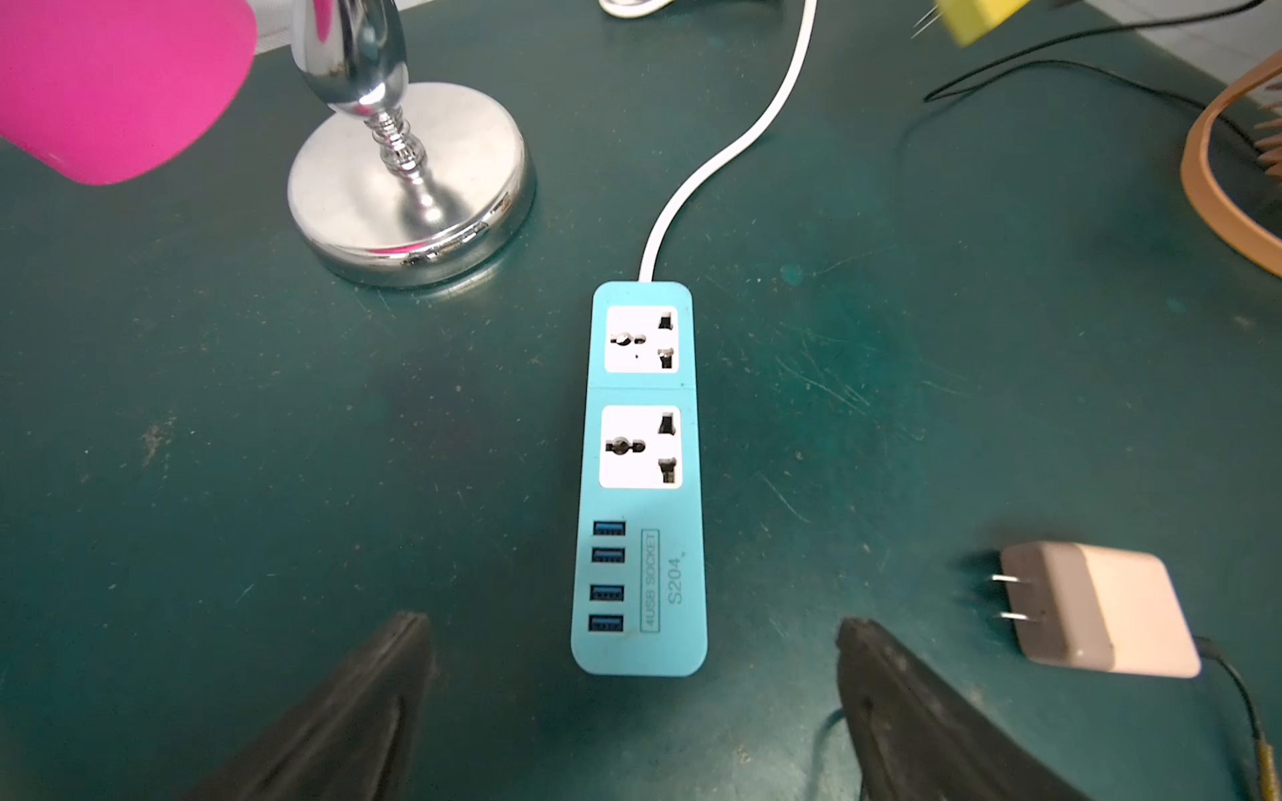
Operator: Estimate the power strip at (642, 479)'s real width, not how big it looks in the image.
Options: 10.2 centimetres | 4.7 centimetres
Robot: 4.7 centimetres
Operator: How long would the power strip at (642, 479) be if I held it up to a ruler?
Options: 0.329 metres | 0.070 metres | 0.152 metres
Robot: 0.152 metres
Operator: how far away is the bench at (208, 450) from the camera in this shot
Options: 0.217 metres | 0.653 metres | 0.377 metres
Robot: 0.217 metres
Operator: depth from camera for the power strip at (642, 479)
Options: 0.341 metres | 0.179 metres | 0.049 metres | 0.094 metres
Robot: 0.179 metres
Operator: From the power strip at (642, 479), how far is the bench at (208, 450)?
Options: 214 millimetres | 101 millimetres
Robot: 214 millimetres
